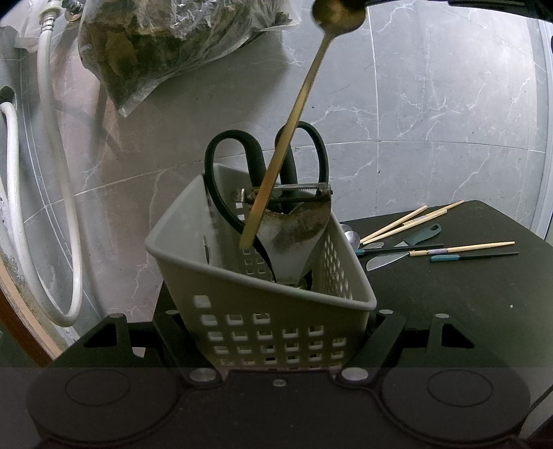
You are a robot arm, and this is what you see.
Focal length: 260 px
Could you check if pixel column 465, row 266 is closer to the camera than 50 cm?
Yes
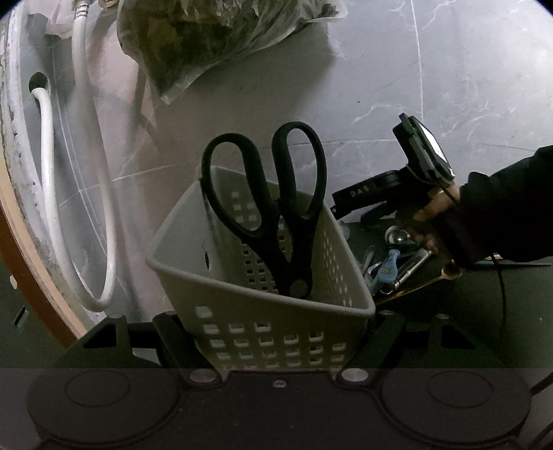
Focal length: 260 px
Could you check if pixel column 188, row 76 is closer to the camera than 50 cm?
Yes
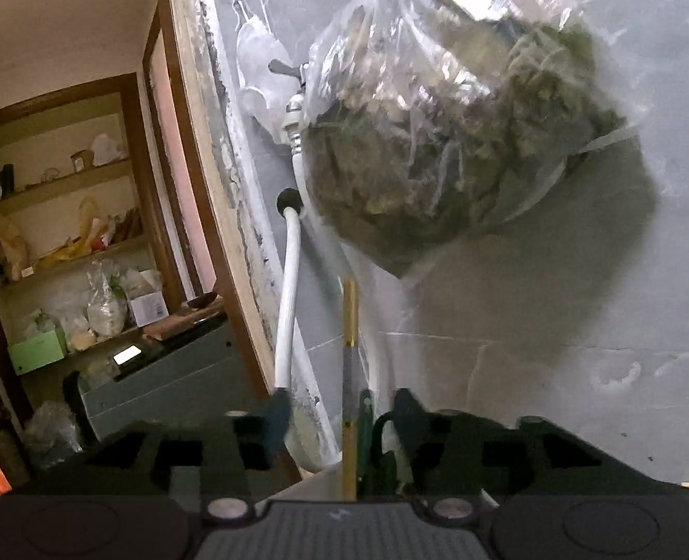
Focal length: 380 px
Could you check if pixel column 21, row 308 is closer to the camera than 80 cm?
No
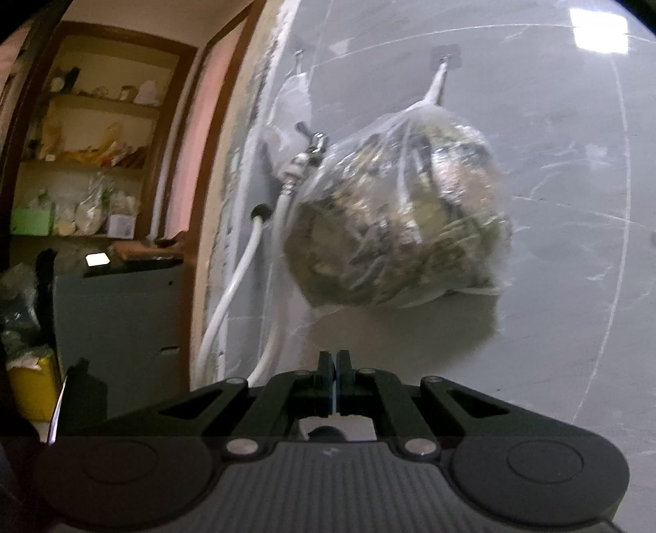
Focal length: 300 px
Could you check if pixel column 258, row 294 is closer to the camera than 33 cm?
No
